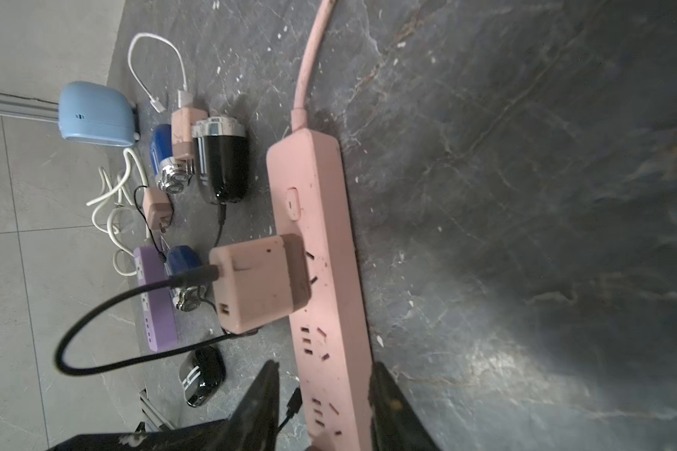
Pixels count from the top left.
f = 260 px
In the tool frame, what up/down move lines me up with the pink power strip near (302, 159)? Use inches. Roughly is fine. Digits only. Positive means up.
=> 2
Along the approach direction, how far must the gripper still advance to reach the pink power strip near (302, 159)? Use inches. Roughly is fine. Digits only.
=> 3
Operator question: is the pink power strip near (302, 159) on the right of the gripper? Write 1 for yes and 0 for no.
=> 0
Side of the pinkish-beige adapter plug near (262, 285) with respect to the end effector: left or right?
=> left
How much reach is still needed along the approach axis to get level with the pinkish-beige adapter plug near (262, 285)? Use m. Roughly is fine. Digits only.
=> 0.04
